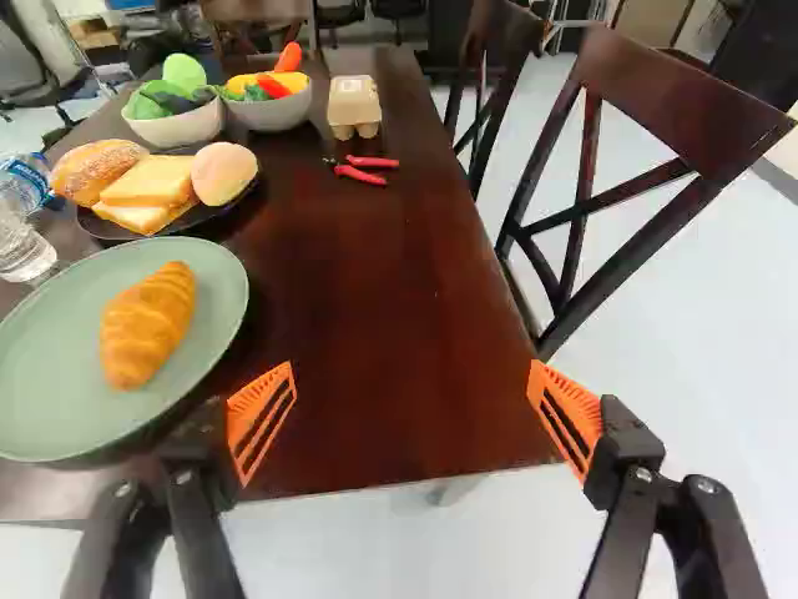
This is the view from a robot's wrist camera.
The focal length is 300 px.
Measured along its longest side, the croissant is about 5 inches.
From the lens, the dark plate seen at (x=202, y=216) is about 15 inches away.
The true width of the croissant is 3 inches.
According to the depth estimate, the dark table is 13 inches from the camera.
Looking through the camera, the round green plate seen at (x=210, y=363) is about 10 inches away.
